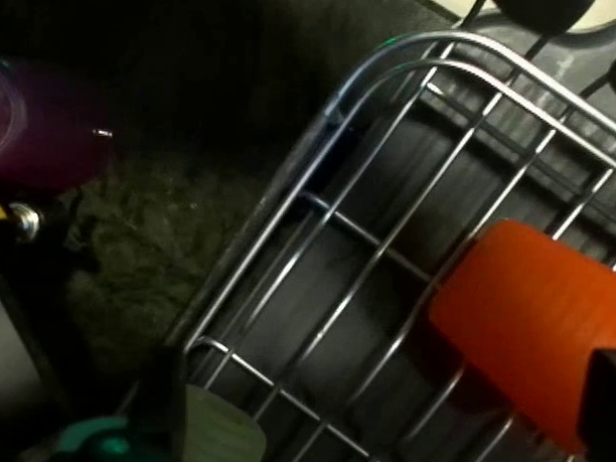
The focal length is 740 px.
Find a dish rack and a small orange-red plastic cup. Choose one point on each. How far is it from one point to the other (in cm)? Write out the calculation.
Dish rack: pixel (453, 143), depth ≈ 36.2 cm
Small orange-red plastic cup: pixel (533, 306), depth ≈ 29.3 cm
Difference across the image ≈ 8.0 cm
Depth difference = 36.2 − 29.3 = 6.9 cm
Distance = √(difference across the image² + depth difference²) = √(8.0² + 6.9²) = 10.6 cm
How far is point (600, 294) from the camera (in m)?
0.287
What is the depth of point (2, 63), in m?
0.360
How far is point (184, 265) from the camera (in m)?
0.437
